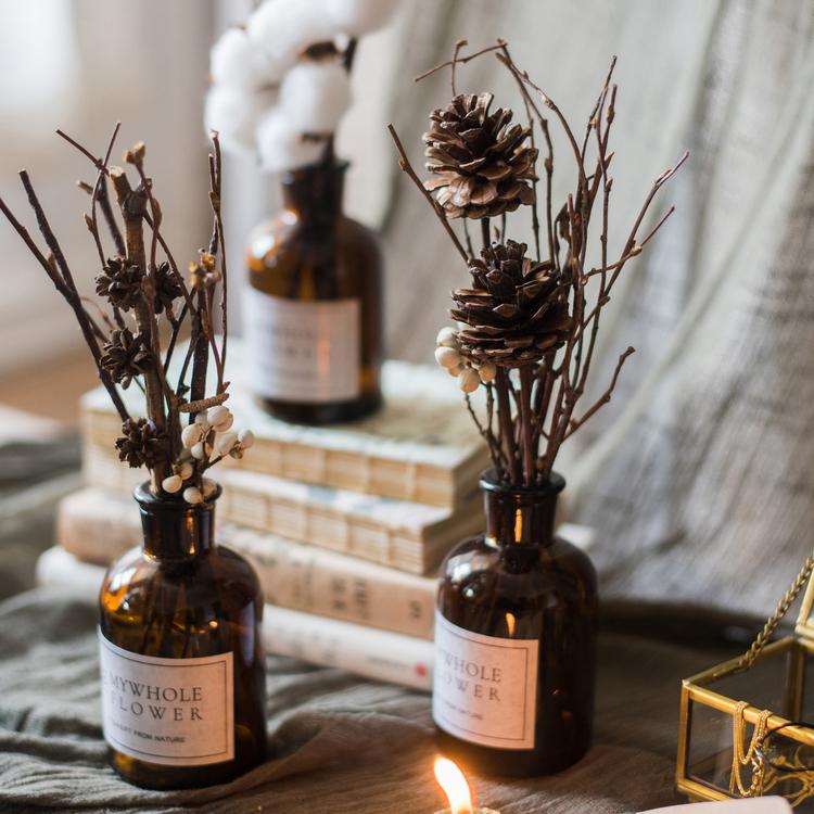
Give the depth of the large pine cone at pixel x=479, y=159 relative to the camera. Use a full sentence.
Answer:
Measured from the camera, the large pine cone at pixel x=479, y=159 is 0.750m away.
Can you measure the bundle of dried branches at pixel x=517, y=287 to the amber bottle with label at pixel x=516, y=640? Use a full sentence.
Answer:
The bundle of dried branches at pixel x=517, y=287 and the amber bottle with label at pixel x=516, y=640 are 0.164m apart.
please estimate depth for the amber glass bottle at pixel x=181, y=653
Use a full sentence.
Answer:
From where the picture was taken, the amber glass bottle at pixel x=181, y=653 is about 0.810m away.
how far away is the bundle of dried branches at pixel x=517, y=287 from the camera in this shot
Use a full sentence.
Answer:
The depth at the bundle of dried branches at pixel x=517, y=287 is 0.752m.
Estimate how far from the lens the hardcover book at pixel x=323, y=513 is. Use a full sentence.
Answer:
In camera coordinates, the hardcover book at pixel x=323, y=513 has a depth of 0.967m.
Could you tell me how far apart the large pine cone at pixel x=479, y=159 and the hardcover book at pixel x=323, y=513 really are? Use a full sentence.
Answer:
The Euclidean distance from the large pine cone at pixel x=479, y=159 to the hardcover book at pixel x=323, y=513 measures 0.276m.
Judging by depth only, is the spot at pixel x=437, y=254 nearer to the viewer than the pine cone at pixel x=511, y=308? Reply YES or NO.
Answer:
NO.
